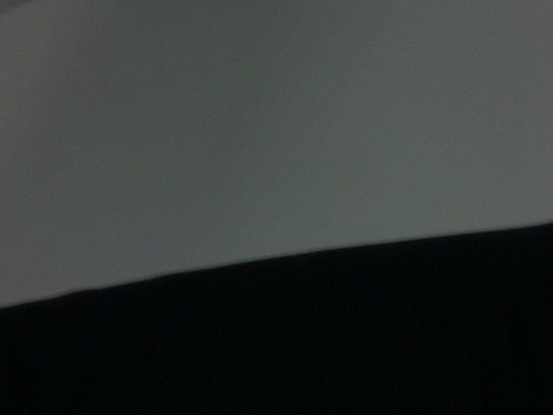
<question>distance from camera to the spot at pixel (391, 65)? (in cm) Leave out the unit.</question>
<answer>51.5</answer>
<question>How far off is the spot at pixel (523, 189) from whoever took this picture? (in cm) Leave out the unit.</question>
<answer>38.1</answer>
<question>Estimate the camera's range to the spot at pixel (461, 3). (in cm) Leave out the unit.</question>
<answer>53.0</answer>
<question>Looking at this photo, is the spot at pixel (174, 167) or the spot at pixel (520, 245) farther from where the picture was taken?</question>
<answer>spot at pixel (174, 167)</answer>
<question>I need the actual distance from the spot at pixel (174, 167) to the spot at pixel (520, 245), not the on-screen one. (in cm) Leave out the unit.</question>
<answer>27.2</answer>
